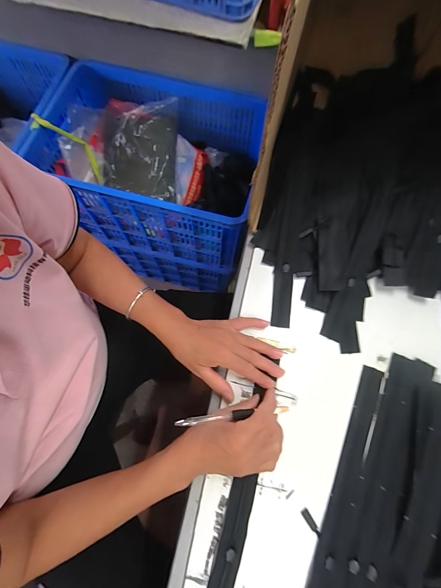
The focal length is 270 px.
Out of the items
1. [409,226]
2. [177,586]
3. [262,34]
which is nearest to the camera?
[177,586]

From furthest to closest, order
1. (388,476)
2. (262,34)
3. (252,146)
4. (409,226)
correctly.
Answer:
(252,146)
(262,34)
(409,226)
(388,476)

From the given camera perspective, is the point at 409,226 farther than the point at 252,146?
No

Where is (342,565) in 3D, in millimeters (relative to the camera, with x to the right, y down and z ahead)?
(146, 325, 326)

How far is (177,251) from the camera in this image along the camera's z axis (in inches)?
36.03

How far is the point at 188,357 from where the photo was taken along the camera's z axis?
1.264 feet

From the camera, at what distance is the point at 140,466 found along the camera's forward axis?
33.6cm

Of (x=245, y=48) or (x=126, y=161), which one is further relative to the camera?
(x=126, y=161)

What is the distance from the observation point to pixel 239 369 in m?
0.380

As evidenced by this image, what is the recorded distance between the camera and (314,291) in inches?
17.13

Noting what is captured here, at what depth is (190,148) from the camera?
899mm

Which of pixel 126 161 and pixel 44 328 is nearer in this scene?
pixel 44 328

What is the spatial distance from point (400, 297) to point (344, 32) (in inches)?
20.66

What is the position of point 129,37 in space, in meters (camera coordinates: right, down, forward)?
(-0.223, -0.626, 0.668)

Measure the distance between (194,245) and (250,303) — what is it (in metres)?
0.401

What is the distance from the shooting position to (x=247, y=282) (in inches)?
18.38

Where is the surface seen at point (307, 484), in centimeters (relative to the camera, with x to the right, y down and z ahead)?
(11.3, 24.9, 35.8)

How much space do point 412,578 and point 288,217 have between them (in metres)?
0.488

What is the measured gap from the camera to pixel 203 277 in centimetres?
104.3

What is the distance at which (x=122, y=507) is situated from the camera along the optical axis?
0.320m

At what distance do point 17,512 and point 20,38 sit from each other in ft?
3.575

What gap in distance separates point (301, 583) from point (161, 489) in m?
0.196

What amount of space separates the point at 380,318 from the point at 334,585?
343mm
